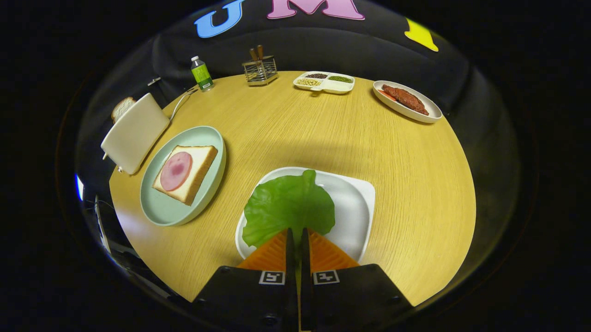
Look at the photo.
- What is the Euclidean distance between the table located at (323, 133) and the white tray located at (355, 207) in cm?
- about 14.5 centimeters
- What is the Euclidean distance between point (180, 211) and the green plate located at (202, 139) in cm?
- about 15.6 centimeters
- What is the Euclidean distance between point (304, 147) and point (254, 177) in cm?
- about 9.0 centimeters
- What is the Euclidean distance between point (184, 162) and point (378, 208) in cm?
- about 28.9 centimeters
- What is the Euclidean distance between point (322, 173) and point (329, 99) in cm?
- about 22.9 centimeters
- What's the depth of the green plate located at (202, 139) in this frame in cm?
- about 23.7 centimeters
